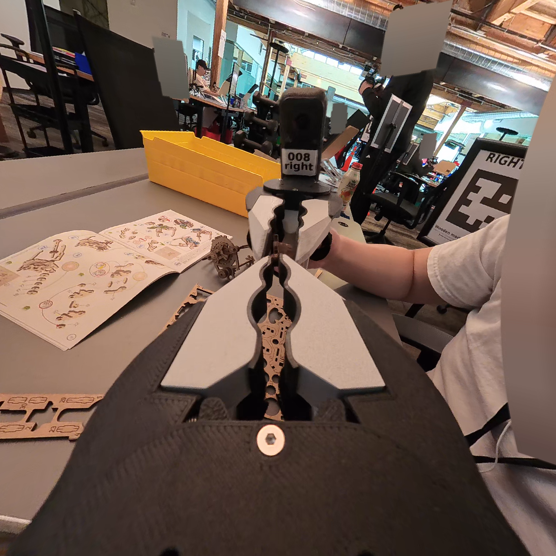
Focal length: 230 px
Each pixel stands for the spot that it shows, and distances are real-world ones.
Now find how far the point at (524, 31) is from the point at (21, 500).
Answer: 7.154 meters
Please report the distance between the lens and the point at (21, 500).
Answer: 0.132 meters
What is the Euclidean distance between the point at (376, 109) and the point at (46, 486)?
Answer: 2.276 meters
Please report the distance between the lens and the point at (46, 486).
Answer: 0.140 meters
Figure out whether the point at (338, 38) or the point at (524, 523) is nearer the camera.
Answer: the point at (524, 523)
